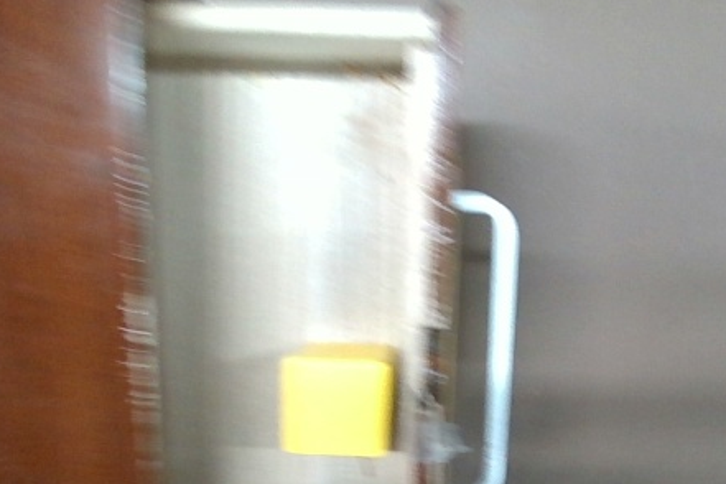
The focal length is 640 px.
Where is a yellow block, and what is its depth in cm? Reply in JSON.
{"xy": [338, 386], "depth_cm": 31.2}
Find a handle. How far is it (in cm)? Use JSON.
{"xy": [470, 201], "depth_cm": 35.2}
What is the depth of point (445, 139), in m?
0.283
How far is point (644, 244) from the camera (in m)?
0.468
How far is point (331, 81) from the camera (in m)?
0.335
